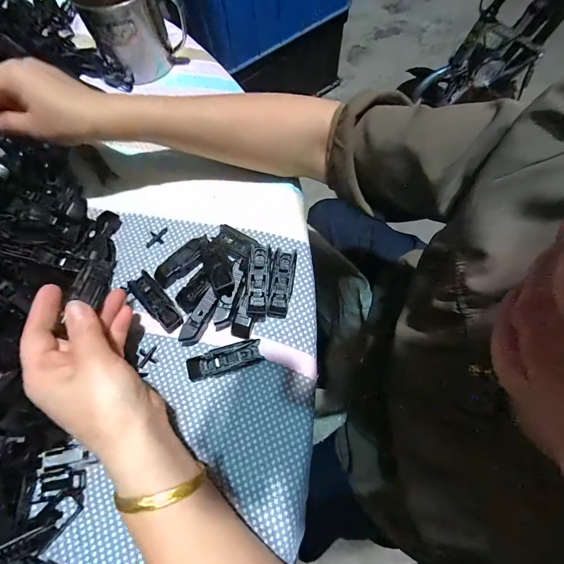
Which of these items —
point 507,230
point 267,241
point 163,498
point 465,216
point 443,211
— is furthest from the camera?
point 267,241

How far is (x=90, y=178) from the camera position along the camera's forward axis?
1.158 ft

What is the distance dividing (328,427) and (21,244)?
437 millimetres

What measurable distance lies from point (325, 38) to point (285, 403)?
4.806 feet

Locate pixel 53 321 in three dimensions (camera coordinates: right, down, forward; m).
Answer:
(-0.163, 0.028, 0.222)

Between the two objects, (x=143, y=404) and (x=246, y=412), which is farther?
(x=246, y=412)

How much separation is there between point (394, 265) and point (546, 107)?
1.205 feet

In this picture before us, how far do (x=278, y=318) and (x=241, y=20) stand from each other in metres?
1.188

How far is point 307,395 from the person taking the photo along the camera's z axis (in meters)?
0.275

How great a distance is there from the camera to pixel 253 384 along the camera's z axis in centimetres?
28.0

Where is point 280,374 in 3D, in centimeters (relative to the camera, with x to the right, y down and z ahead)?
(-0.2, 8.3, 28.1)

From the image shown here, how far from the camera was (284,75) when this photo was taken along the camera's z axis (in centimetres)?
142.3

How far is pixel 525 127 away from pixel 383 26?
5.972ft

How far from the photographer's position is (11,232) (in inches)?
11.33

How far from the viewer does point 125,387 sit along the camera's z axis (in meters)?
0.198

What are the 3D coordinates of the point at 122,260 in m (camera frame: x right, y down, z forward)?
(-0.165, -0.022, 0.323)

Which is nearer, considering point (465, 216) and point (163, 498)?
point (163, 498)

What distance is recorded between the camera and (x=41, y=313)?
0.221 meters

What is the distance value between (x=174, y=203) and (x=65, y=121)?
115 millimetres

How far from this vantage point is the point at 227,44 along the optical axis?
115.4cm

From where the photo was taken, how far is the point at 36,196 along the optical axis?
32.3 centimetres

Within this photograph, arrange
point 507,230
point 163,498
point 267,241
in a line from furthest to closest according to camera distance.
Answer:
point 267,241 > point 507,230 > point 163,498

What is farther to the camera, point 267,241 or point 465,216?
point 267,241
